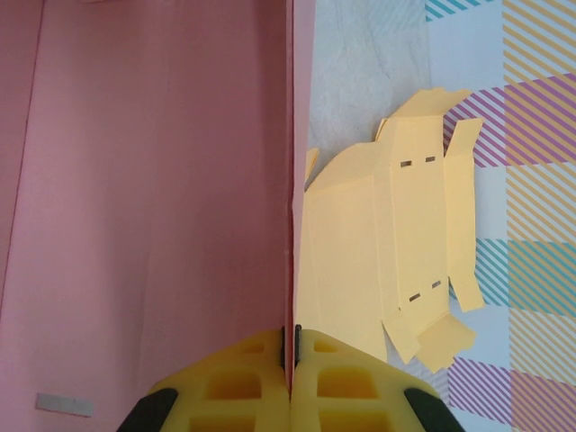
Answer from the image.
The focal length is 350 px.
lens-to-sheet at (420, 225) distance - 381 millimeters.
sensor-to-point at (301, 363) distance - 71 millimeters.
depth reading for the point at (562, 49) - 344 millimeters.
depth to the point at (325, 92) - 260 millimeters.
farther from camera (the point at (310, 133) vs the point at (439, 253)) - The point at (439, 253).
